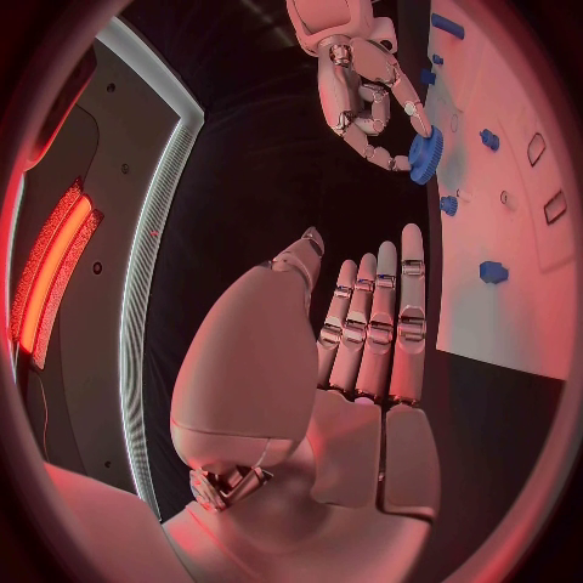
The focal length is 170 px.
depth at the spot at (205, 273)	35.7 inches
the spot at (267, 236) depth estimate	31.9 inches
the spot at (332, 230) depth from viewpoint	27.9 inches
the spot at (401, 202) camera depth	24.7 inches
the spot at (282, 209) depth (from camera)	31.9 inches
depth reading for the spot at (374, 174)	27.1 inches
lens-to-spot at (154, 238) distance	43.6 inches
